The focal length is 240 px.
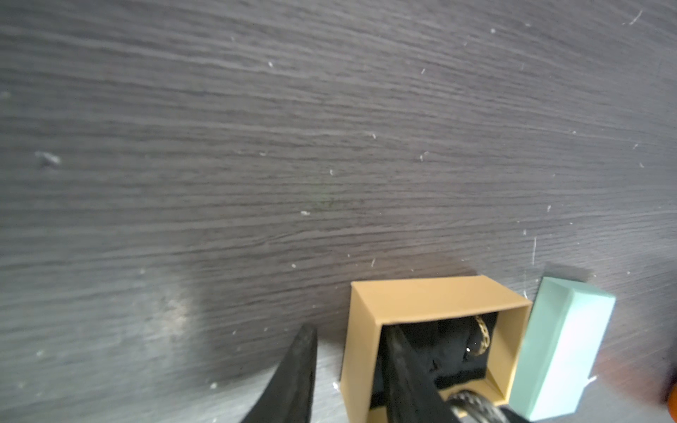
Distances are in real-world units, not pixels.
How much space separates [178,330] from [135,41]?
0.080 meters

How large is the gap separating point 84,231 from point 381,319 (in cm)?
8.8

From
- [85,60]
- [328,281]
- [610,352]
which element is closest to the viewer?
[85,60]

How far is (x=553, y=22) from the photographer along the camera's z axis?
0.356 ft

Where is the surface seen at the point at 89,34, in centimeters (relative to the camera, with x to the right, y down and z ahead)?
(-6.3, -3.9, 5.8)

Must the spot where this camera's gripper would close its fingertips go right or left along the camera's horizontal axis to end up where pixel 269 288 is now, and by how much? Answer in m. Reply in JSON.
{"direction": "left", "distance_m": 0.027}

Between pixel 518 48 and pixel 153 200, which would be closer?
pixel 153 200

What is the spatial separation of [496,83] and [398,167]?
5.8 cm

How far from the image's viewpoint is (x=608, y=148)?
14.1cm

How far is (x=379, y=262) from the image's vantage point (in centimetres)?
10.0

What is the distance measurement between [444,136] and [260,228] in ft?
0.264

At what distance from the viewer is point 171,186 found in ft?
0.228

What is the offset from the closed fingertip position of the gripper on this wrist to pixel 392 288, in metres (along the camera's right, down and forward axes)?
(0.019, -0.018, 0.001)

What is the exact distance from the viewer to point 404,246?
103 millimetres

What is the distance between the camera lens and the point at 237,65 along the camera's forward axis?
0.229 feet

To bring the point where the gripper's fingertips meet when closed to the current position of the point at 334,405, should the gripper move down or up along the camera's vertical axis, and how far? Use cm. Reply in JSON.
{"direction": "down", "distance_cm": 3.4}

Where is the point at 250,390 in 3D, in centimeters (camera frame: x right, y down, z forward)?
(-3.6, 6.7, 9.0)

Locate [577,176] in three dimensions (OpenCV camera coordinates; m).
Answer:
(0.133, -0.014, 0.136)

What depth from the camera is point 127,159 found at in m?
0.065

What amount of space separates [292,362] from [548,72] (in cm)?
15.9

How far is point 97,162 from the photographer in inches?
2.47

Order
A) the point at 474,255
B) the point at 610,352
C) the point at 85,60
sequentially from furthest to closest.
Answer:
the point at 610,352
the point at 474,255
the point at 85,60

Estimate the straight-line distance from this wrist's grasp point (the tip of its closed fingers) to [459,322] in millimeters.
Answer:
47

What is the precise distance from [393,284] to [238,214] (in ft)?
0.218

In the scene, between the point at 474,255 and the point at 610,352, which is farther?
the point at 610,352

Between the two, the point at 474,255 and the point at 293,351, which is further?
the point at 474,255

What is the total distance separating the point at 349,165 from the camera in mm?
87
